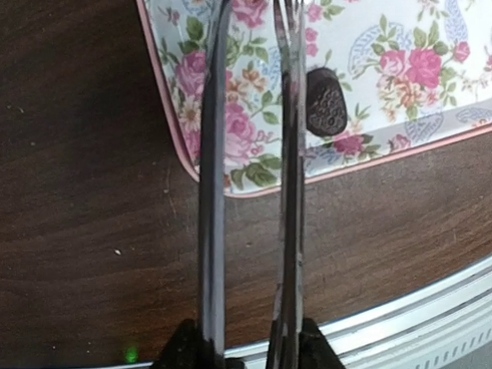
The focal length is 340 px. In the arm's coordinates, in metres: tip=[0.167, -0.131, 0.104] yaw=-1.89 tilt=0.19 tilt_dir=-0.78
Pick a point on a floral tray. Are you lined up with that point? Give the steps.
Floral tray: pixel (413, 18)
Going straight down, the gripper lands at: (232, 207)
Error right in the picture ≈ 0.098 m
Error up in the picture ≈ 0.108 m
Picture right, in the arm's axes = (cos(yaw), sin(yaw)) = (cos(-1.89), sin(-1.89)) = (-0.314, -0.949)
Picture up, in the arm's axes = (-sin(yaw), cos(yaw)) = (0.949, -0.314)
Move = error right × picture right + error up × picture up = 0.098 × (-0.314, -0.949) + 0.108 × (0.949, -0.314) = (0.072, -0.127) m
Target = tip + move = (0.167, -0.131) + (0.072, -0.127) = (0.239, -0.258) m
Distance to move = √(0.072² + (-0.127)²) = 0.146 m
Lined up (within 0.02 m)? 0.146 ≥ 0.02, so no
